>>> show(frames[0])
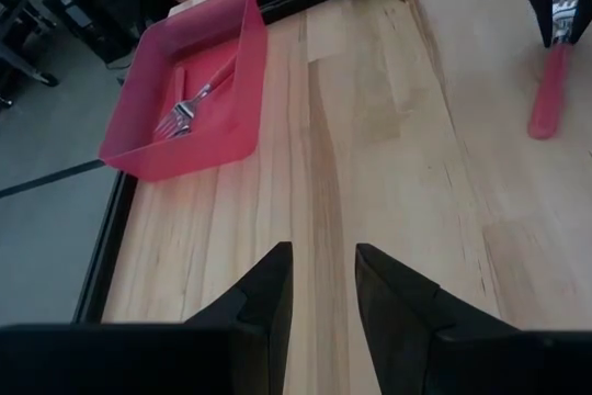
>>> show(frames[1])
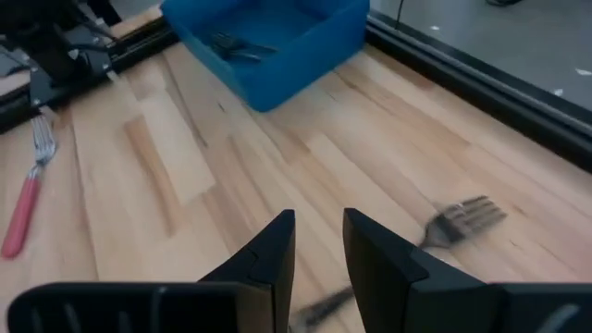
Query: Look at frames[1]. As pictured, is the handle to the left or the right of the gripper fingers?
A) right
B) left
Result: B
